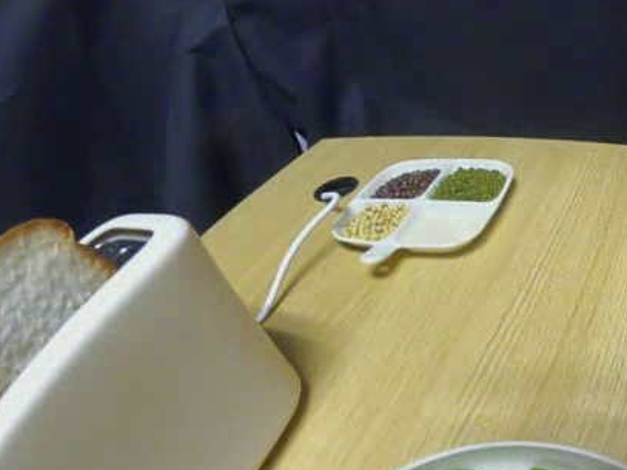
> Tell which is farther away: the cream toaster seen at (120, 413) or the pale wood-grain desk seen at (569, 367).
The pale wood-grain desk
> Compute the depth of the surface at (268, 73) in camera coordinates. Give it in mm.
1001 millimetres
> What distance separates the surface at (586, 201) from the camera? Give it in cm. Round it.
42 centimetres
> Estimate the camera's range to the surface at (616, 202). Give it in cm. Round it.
40 centimetres
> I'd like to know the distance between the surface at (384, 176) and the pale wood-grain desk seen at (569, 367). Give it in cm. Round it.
36 centimetres
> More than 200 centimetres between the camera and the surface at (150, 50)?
No
